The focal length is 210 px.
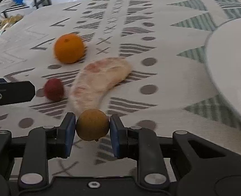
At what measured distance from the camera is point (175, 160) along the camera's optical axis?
0.09m

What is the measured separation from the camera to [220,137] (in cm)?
16.4

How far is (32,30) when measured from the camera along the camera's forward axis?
387 mm

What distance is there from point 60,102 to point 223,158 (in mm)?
188

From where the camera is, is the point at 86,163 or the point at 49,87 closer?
the point at 86,163

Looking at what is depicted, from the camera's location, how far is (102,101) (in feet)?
0.71

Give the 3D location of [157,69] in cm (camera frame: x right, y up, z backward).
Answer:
(4.2, 3.1, -23.8)

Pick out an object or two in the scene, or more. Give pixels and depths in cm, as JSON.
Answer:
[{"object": "peeled pale pomelo segment", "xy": [99, 81], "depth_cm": 21.5}, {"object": "small yellow-brown round fruit", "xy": [92, 124], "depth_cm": 12.5}, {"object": "white plate", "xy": [229, 39], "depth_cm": 21.2}]

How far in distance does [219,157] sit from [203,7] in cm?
34.2

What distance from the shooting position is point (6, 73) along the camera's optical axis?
0.911 ft

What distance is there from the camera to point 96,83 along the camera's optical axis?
0.704 ft

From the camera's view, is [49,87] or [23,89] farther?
[49,87]

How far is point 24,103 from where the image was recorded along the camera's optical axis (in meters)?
0.23

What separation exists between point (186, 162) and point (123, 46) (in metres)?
0.23

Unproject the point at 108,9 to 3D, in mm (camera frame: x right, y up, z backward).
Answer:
(-21, 173, -392)

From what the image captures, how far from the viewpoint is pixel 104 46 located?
0.927ft

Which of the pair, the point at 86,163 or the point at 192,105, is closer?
the point at 86,163

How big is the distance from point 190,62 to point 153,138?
0.17 m
